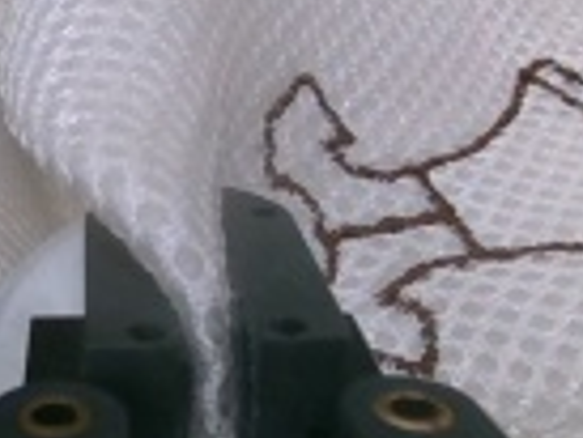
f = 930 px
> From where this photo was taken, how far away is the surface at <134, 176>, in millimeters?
100 mm
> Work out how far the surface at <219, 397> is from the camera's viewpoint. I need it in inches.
3.5 in
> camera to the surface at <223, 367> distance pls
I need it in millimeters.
89 mm
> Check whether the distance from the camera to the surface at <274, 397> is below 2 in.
no
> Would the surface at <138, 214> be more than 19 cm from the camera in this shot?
no
